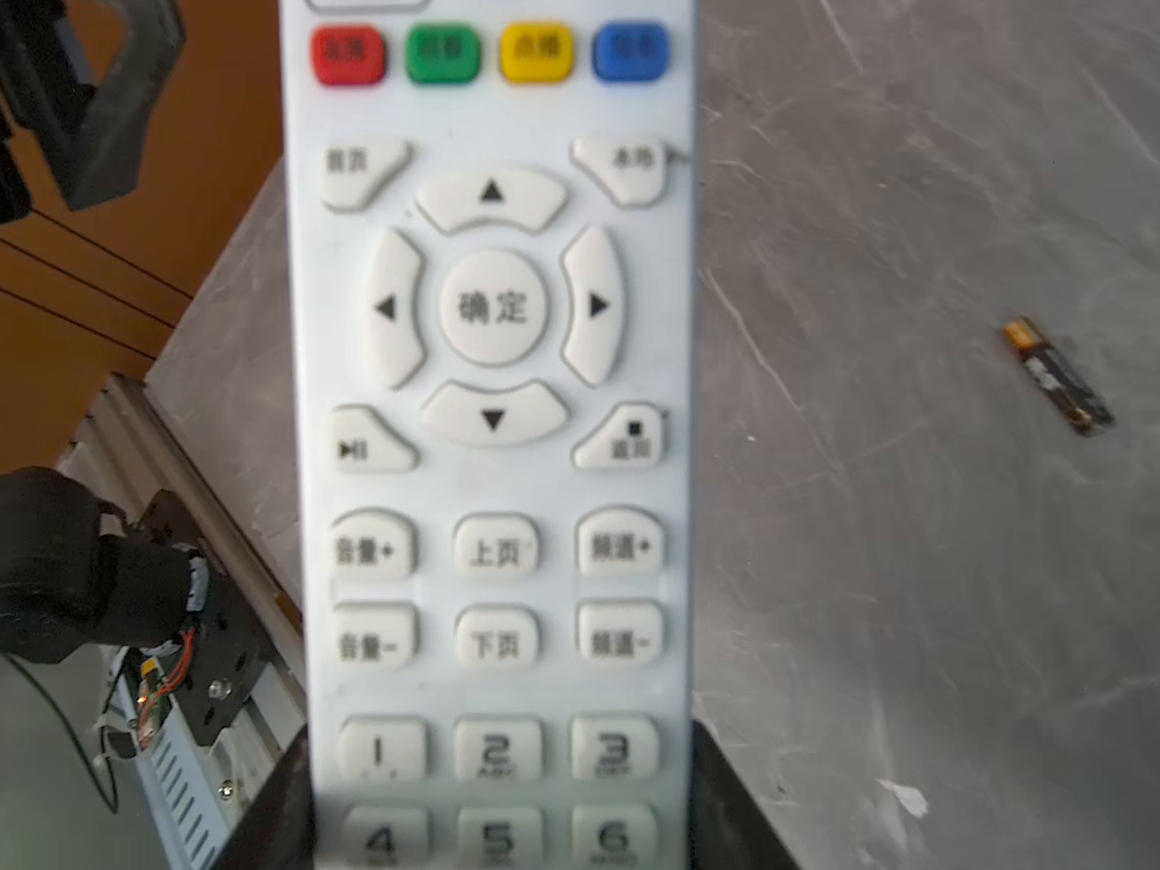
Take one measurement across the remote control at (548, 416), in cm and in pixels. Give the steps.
Physical size ≈ 4.6 cm
Edge pixels: (297, 416), (692, 416)
Size in pixels = 692 - 297 = 395 px
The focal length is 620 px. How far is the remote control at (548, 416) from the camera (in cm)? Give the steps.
Depth = focal length * physical size / size in pixels = 620 * 4.6 / 395 = 7.2 cm
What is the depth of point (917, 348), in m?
0.248
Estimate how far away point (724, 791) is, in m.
0.076
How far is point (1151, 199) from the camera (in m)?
0.224
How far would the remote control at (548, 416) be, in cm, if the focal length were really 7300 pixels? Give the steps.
Depth = focal length * physical size / size in pixels = 7300 * 4.6 / 395 = 85.0 cm
